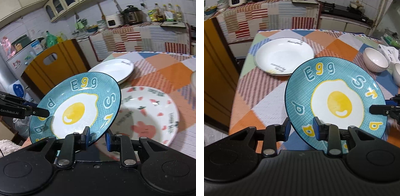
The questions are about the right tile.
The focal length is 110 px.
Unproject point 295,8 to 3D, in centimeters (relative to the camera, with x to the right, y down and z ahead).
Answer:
(-7.1, -94.9, 90.5)

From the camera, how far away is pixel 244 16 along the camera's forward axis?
2.892 ft

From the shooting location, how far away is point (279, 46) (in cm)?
39.7

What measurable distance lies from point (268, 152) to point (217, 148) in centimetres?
3.6

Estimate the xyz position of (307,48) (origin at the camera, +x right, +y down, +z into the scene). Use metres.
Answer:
(0.021, -0.179, 0.381)

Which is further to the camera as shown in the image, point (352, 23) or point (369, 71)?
point (352, 23)

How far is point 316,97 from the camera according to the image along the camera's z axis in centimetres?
18.9

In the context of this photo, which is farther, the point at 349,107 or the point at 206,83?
the point at 206,83

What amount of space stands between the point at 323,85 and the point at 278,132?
12.9 centimetres

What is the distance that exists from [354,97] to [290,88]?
0.123 meters

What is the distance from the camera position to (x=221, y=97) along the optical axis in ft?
1.473

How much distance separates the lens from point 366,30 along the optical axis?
1137mm

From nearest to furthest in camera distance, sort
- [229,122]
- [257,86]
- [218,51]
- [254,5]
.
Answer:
[257,86] → [218,51] → [229,122] → [254,5]

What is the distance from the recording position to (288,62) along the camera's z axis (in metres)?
0.367

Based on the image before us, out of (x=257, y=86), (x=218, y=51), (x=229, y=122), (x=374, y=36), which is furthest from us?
(x=374, y=36)

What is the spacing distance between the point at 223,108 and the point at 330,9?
56.05 inches

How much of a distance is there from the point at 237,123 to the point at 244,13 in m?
1.251

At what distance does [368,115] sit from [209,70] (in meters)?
0.576

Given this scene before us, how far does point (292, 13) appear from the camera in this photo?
96.9cm

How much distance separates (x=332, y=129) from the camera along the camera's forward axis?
0.315 ft

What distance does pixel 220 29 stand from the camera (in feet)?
1.143

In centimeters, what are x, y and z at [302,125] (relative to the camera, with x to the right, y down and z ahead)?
(0.1, 3.8, 15.6)

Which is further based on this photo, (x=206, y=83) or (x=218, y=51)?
(x=218, y=51)
